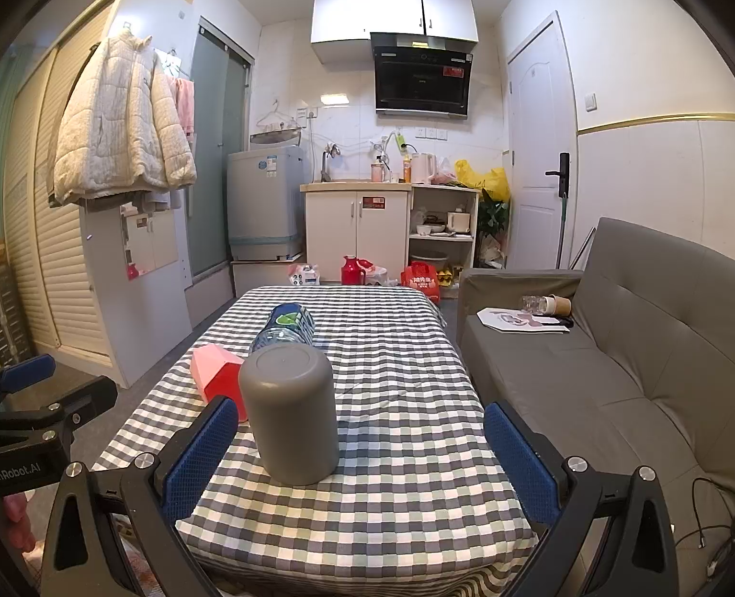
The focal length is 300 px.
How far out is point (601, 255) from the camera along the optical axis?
0.867m

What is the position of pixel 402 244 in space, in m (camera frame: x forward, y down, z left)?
(1.994, -0.371, -0.242)

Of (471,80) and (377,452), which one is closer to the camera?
(377,452)

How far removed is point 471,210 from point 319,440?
2123mm

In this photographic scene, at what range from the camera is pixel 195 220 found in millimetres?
1582

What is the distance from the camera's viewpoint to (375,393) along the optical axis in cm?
31.9

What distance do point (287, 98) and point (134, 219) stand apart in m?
1.727

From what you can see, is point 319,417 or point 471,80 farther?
point 471,80

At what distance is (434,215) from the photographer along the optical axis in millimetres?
2146

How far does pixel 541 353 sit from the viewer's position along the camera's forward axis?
30.86 inches

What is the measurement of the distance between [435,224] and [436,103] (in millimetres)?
1007

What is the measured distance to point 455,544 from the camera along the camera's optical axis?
14.7 centimetres

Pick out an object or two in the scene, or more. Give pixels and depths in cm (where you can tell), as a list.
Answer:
- washing machine [267, 203]: 186.3 cm
- grey cup [291, 413]: 17.6 cm
- grey sofa [626, 375]
- checked tablecloth [401, 471]: 21.7 cm

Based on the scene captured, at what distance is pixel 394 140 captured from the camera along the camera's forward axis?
212.4 cm

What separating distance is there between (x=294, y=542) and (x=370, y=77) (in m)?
2.689

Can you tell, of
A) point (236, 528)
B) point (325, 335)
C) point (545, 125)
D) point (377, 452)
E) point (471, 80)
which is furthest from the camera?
point (471, 80)

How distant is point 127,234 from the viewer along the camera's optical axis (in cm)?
97.6

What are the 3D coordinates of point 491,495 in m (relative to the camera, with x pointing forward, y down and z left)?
(0.182, 0.156, -0.101)
